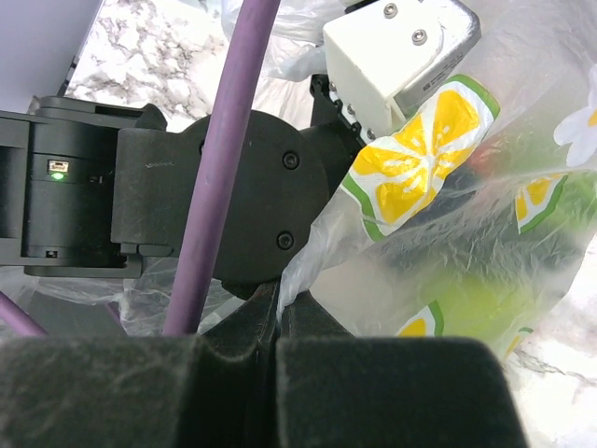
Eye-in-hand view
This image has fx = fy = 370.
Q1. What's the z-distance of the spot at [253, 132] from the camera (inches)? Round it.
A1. The camera's distance to the spot at [253, 132] comes out to 5 inches.

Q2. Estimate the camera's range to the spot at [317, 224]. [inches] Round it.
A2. The distance between the lens and the spot at [317, 224] is 5 inches.

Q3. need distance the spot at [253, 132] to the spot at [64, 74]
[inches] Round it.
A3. Measured in 3D, the distance from the spot at [253, 132] to the spot at [64, 74] is 26 inches.

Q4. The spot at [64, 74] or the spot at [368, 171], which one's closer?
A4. Of the spot at [368, 171] and the spot at [64, 74], the shallower in depth is the spot at [368, 171].

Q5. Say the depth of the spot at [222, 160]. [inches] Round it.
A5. In this image, the depth of the spot at [222, 160] is roughly 4 inches.

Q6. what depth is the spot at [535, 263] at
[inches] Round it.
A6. The camera sees the spot at [535, 263] at a depth of 12 inches.

